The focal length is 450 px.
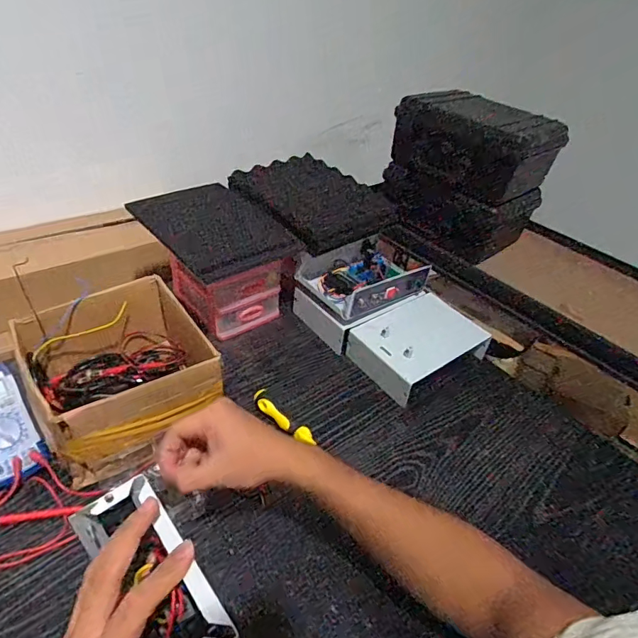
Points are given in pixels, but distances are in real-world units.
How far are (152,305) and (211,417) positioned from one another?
0.305 metres

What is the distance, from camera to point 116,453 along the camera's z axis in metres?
0.547

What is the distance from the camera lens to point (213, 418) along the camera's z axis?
0.448 metres

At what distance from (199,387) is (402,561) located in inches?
11.80

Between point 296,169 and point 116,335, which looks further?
point 296,169

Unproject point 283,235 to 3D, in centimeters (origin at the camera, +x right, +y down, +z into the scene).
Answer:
(-6.3, -14.6, 79.4)

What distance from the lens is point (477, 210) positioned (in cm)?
82.5

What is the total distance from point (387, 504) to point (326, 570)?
12.4 cm

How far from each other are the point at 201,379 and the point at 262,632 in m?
0.280

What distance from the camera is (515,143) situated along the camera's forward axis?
30.12 inches

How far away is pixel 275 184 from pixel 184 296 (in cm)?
26.4

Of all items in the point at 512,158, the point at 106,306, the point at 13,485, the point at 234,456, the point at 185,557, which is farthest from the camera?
the point at 512,158

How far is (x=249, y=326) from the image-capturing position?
79.2cm

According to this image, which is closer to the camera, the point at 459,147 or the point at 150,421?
the point at 150,421

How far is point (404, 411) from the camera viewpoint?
71.1cm

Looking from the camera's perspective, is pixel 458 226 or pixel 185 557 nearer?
pixel 185 557

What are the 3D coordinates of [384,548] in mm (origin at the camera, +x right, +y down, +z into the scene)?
(64, 227, 449)

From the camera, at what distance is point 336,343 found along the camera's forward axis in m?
0.773

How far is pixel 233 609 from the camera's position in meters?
0.484

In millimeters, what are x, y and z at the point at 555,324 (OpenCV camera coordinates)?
(407, 10, 781)

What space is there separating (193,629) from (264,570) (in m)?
0.213

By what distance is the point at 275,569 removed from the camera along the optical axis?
50.8 cm

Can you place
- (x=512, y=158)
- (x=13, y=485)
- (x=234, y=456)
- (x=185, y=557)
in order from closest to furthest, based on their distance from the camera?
1. (x=185, y=557)
2. (x=234, y=456)
3. (x=13, y=485)
4. (x=512, y=158)
